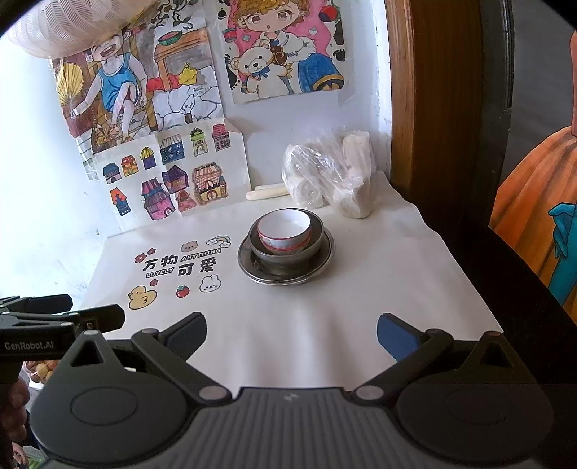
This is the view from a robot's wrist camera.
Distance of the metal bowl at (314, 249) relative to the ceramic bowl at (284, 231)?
~59 mm
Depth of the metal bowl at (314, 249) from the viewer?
~425 mm
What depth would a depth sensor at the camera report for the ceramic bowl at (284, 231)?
~444 mm
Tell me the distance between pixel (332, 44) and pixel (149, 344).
~641 mm
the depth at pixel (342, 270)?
~455 mm
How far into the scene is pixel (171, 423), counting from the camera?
~42 mm
